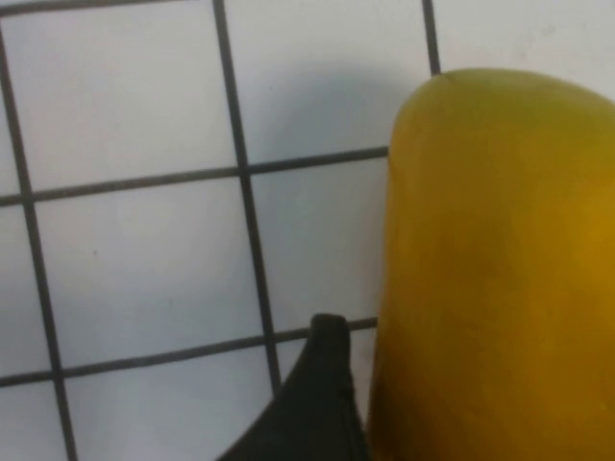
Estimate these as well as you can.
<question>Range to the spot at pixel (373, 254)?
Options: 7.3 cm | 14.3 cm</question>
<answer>14.3 cm</answer>
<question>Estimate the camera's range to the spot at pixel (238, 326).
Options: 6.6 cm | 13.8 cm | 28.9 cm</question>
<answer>13.8 cm</answer>
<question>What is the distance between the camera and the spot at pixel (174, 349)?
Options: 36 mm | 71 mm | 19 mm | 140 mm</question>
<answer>140 mm</answer>
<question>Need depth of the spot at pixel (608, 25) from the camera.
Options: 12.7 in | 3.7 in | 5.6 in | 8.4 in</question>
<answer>5.6 in</answer>
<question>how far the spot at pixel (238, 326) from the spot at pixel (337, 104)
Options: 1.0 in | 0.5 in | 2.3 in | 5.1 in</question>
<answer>2.3 in</answer>
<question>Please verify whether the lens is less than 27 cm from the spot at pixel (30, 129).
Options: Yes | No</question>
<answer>Yes</answer>
